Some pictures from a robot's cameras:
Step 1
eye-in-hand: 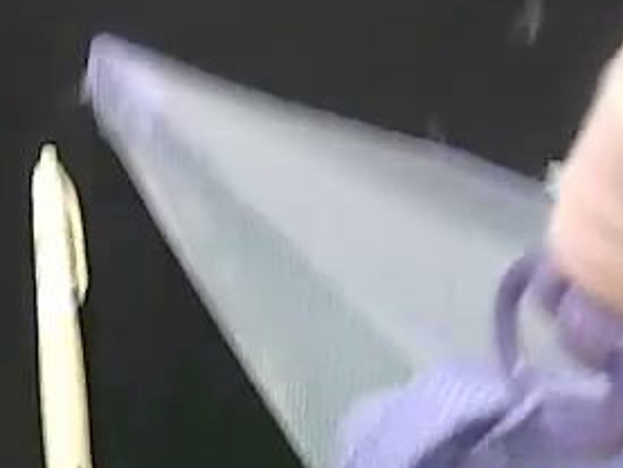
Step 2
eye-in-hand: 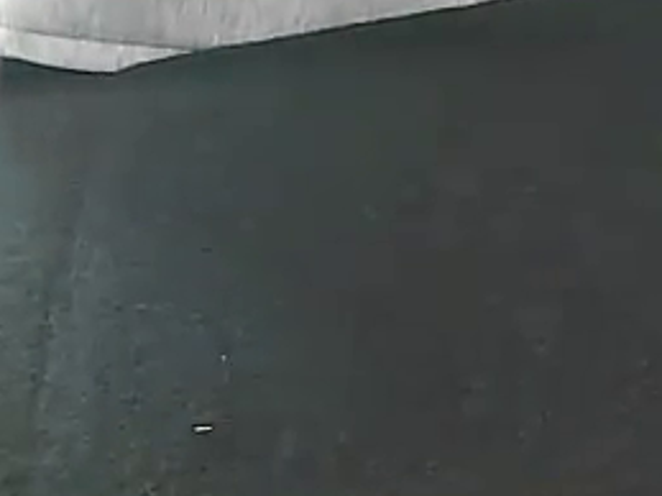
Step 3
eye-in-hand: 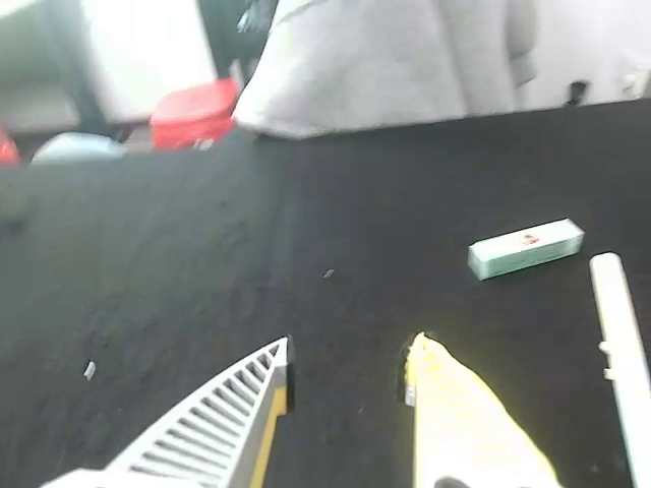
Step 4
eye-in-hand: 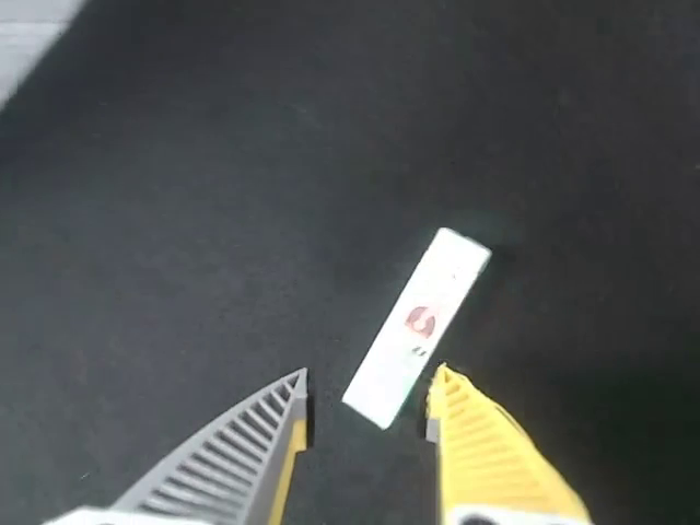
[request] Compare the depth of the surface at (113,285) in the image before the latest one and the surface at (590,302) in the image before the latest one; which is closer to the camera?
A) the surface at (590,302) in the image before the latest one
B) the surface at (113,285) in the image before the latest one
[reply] A
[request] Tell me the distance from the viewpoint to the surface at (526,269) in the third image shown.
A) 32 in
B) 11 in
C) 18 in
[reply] B
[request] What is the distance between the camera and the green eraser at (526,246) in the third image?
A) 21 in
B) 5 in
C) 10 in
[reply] C
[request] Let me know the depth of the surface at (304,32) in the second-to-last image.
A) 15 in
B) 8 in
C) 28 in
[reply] A
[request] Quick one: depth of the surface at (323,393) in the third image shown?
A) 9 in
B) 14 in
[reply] A
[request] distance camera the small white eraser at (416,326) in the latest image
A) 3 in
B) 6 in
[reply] B
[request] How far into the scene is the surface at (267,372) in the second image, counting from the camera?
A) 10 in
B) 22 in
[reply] A
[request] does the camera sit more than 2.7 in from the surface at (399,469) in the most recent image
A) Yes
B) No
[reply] A
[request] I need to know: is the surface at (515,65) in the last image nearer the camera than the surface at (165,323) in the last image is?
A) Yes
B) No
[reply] A
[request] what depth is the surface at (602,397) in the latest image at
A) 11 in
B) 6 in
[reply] B
